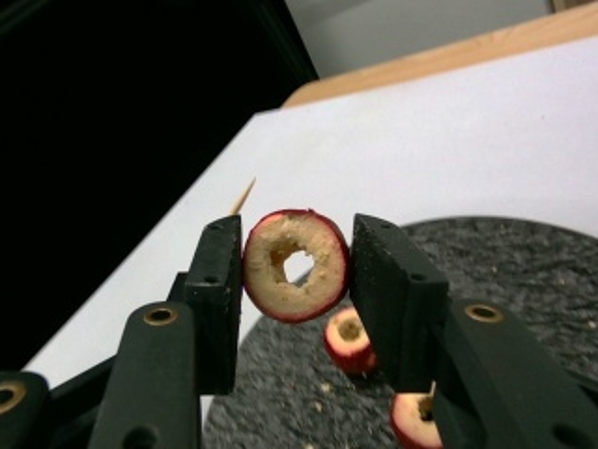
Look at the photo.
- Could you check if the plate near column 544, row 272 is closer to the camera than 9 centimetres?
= nope
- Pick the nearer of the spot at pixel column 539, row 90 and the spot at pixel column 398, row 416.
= spot at pixel column 398, row 416
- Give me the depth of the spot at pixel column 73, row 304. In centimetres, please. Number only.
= 113.5
